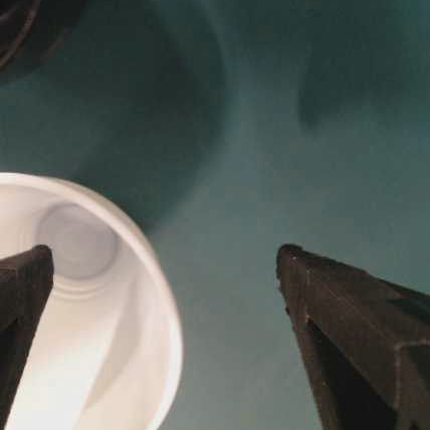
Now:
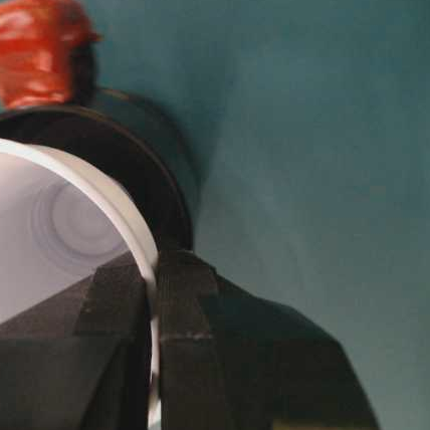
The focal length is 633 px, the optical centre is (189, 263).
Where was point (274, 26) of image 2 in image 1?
out of view
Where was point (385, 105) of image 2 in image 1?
out of view
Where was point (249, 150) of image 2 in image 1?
out of view
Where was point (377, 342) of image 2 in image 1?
[335, 160]
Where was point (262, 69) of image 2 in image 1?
out of view
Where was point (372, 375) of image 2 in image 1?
[332, 204]
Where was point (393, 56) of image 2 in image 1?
out of view
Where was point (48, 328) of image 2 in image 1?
on the gripper
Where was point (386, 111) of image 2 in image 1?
out of view
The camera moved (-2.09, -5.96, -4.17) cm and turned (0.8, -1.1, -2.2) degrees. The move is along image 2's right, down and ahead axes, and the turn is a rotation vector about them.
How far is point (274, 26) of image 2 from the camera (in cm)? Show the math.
In image 1: out of view, so can't triangulate
Depth by eye ≈ 20.8 cm
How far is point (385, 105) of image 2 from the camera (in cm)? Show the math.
In image 1: out of view, so can't triangulate
Depth by eye ≈ 21.5 cm
